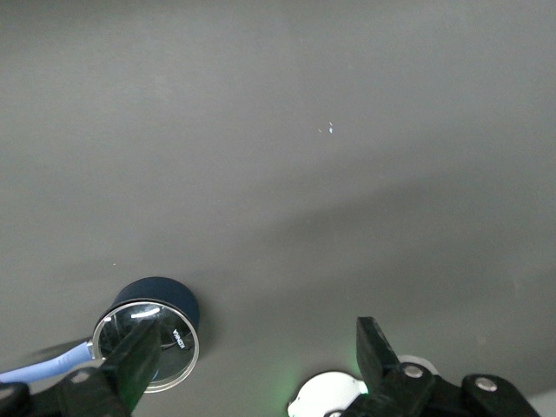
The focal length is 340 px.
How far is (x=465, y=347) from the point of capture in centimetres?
74.6

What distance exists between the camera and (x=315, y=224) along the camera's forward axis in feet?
2.03

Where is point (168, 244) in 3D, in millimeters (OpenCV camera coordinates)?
(-201, 58, 599)

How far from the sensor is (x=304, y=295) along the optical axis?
2.167 ft

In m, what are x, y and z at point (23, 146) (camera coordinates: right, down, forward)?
(-0.403, -0.103, 0.523)

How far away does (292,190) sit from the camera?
593 mm

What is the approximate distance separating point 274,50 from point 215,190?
245 mm

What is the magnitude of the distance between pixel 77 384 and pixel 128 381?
22 millimetres

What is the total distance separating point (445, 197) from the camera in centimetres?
63.0

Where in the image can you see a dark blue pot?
(161, 291)

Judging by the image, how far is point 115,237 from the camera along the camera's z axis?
1.915ft

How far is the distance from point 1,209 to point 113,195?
0.591 ft

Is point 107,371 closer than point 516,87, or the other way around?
point 107,371

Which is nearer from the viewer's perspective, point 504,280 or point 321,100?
point 321,100

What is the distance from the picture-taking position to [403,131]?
0.58 m

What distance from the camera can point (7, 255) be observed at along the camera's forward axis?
1.875 feet

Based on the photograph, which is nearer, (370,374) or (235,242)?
(370,374)

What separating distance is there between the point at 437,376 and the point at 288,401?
2.398 ft
